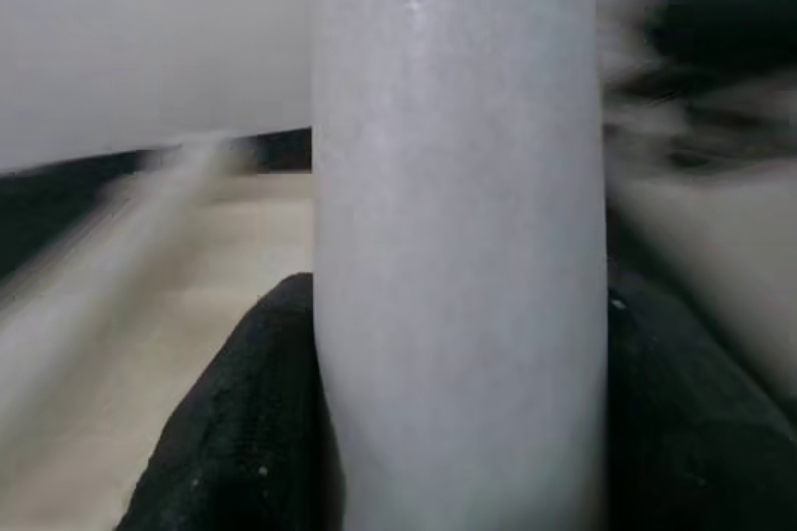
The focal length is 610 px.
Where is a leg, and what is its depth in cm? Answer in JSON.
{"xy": [455, 223], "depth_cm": 6.0}
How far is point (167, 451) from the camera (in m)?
0.060
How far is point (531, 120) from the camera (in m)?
0.062
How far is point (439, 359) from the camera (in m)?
0.060
